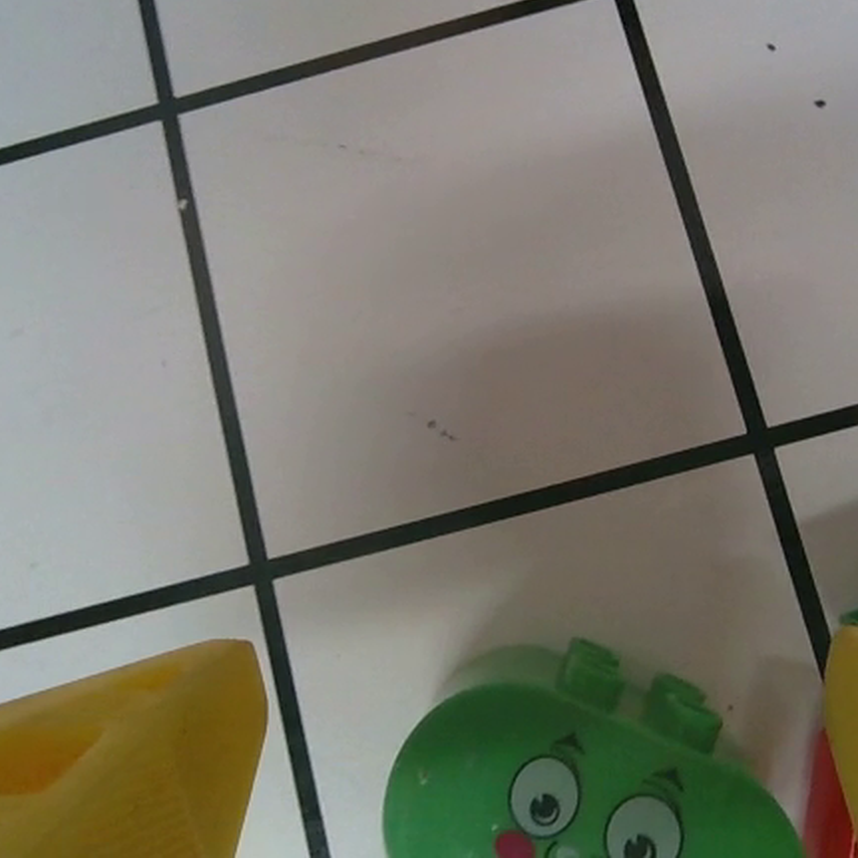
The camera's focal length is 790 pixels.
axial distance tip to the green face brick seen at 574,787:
0.4 inches
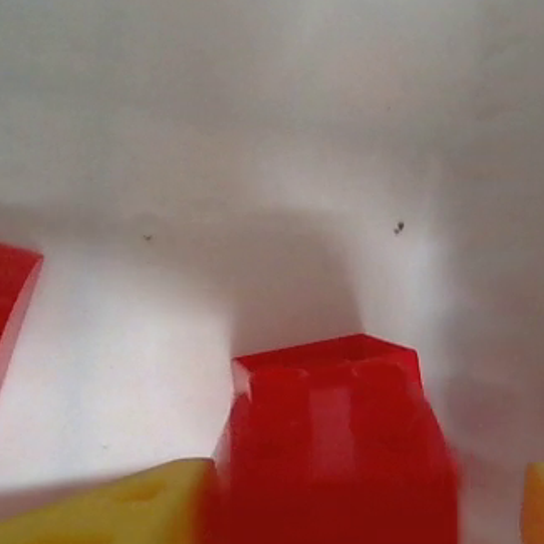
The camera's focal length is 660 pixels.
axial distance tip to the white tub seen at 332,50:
3.6 inches
